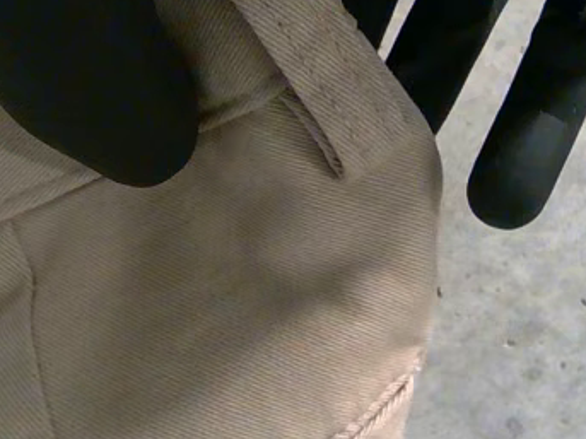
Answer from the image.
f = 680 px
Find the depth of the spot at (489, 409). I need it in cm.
~57 centimetres
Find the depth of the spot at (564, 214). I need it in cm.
~60 centimetres
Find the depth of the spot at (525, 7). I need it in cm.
~67 centimetres
